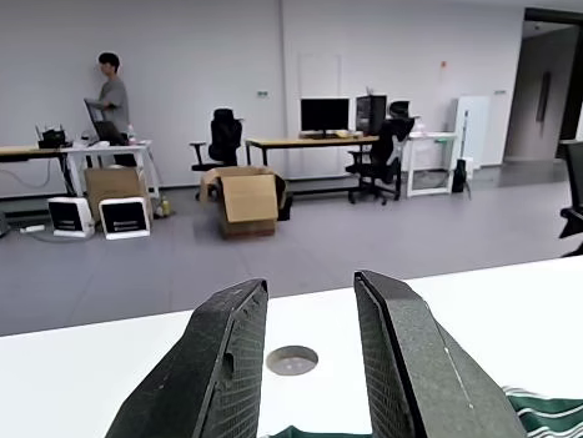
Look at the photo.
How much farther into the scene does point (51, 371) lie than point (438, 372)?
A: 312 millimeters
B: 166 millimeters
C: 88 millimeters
A
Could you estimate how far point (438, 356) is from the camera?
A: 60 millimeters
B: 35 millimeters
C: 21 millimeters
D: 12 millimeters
A
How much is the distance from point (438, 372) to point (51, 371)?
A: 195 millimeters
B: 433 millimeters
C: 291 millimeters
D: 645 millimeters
B
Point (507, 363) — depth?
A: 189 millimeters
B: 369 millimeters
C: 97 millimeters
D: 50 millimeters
B
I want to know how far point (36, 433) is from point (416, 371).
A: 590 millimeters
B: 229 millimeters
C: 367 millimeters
C
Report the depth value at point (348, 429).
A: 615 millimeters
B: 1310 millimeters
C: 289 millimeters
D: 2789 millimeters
C
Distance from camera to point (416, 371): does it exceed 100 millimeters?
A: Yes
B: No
B
